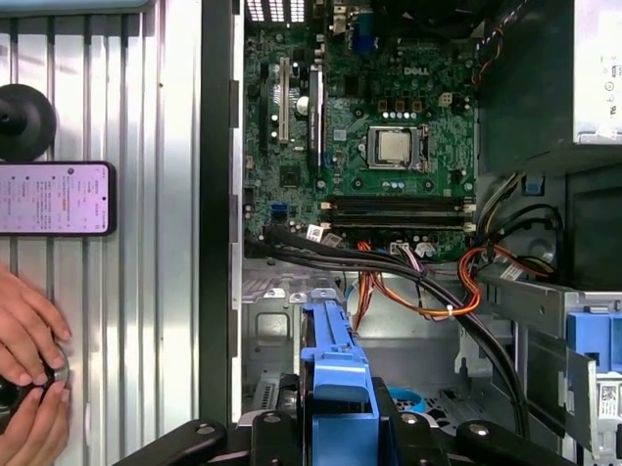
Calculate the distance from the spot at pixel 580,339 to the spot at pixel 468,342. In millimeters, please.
about 119 mm

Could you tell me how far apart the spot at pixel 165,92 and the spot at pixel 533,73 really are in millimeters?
about 359 mm

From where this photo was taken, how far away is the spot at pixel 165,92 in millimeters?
about 421 mm

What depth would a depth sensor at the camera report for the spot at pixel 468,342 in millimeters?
about 367 mm

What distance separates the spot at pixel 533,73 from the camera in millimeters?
about 320 mm

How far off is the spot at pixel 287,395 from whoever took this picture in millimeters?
about 128 mm

